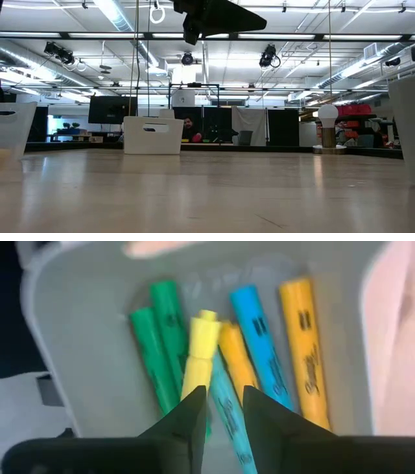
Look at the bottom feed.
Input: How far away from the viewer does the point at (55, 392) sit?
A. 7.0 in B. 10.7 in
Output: A. 7.0 in
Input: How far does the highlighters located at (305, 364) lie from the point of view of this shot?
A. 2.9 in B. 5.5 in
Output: B. 5.5 in
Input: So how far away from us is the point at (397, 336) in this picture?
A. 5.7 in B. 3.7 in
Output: A. 5.7 in
